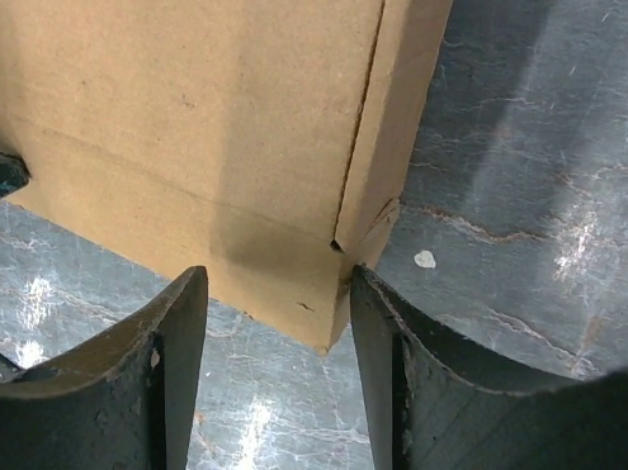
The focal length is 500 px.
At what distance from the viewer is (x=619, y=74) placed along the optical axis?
0.141m

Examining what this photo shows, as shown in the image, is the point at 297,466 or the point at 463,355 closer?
the point at 463,355

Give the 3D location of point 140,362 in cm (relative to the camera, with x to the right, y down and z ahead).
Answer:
(-2.9, 2.1, 8.1)

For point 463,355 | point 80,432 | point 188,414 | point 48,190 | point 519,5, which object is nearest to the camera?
point 80,432

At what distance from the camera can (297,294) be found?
14.8 centimetres

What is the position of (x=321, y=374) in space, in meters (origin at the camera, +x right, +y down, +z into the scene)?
(0.003, 0.054, 0.196)

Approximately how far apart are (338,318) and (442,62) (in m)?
0.087

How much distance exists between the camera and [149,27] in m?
0.144

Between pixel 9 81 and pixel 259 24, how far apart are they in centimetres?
10.1

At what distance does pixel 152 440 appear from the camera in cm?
8.6

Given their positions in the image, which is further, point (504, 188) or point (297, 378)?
point (297, 378)

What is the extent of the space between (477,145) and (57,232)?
0.650ft

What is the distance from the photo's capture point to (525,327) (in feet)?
0.538

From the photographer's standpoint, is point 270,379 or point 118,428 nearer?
point 118,428

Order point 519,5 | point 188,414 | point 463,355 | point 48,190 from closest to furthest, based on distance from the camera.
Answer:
point 463,355
point 188,414
point 519,5
point 48,190

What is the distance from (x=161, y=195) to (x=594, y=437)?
0.455 ft

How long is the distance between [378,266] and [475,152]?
1.99 inches

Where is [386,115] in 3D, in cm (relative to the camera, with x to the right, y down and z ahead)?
(1.8, -2.9, 12.2)

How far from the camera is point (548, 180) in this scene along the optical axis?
0.153 metres

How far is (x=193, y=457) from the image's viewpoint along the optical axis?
0.759 ft

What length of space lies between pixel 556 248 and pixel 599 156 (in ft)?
0.098

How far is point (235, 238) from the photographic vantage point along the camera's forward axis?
0.150 meters

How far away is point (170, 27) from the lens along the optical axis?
0.463 ft
